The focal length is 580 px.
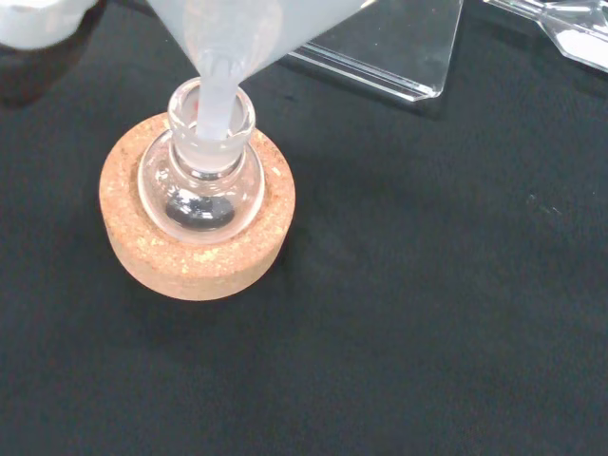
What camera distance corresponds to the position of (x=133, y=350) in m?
0.232

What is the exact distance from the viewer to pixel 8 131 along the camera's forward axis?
0.259 m

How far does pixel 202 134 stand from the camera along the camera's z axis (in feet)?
0.621

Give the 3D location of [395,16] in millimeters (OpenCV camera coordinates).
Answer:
(51, -123, 336)

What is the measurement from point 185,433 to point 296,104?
0.167 metres

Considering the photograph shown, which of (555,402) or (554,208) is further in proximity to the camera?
(554,208)

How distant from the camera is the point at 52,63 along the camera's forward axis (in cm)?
27.8

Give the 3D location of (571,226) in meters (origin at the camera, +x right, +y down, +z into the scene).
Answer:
(0.138, -0.001, 0.304)

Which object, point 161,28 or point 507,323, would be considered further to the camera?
point 161,28

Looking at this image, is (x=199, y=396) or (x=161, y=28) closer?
(x=199, y=396)

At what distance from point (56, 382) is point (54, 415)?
0.040 feet

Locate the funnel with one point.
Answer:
(257, 23)

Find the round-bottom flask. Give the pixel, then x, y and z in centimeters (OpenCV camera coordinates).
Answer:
(201, 185), at (-3.9, -1.6, 21.8)

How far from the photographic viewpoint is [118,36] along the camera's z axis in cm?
29.3

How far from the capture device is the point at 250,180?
231 mm

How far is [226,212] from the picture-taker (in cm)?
22.7

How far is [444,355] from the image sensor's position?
259 mm

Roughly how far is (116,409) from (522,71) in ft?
0.931

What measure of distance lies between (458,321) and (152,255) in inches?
5.52
